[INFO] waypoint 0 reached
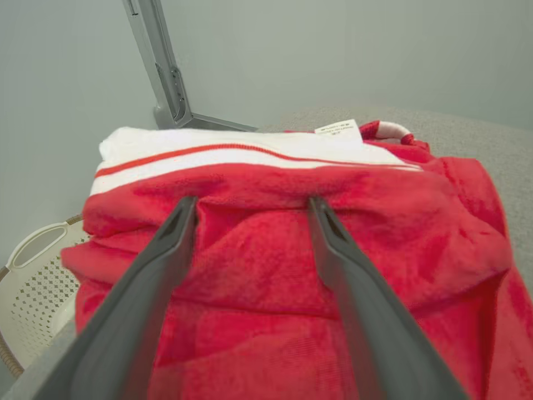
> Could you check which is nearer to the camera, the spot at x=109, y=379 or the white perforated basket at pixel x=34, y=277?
The spot at x=109, y=379.
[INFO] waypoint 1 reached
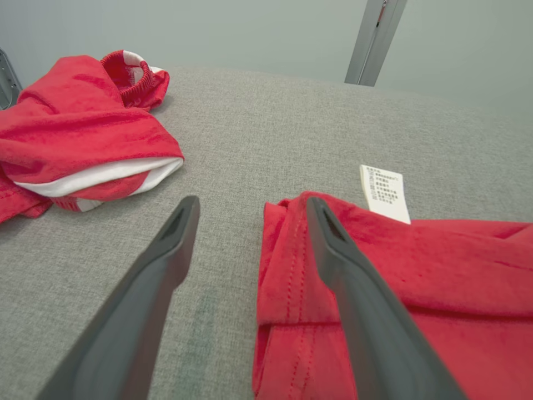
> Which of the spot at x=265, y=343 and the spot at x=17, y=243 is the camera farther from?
The spot at x=17, y=243.
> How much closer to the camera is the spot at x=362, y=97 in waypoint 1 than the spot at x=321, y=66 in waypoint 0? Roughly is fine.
272 mm.
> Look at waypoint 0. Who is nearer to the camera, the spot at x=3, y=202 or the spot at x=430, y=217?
The spot at x=430, y=217.
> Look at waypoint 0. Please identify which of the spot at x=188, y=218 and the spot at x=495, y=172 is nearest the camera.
The spot at x=188, y=218.
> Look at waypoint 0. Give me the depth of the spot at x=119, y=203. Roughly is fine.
102 mm.
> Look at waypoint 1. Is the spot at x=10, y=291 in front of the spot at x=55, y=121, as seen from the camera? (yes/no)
Yes.
